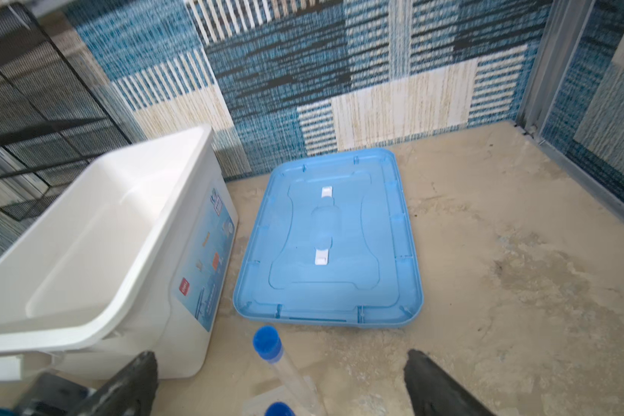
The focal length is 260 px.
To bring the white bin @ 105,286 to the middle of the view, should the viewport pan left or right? Left
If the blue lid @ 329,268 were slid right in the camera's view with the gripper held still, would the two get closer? No
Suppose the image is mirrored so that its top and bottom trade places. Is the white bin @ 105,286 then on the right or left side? Left
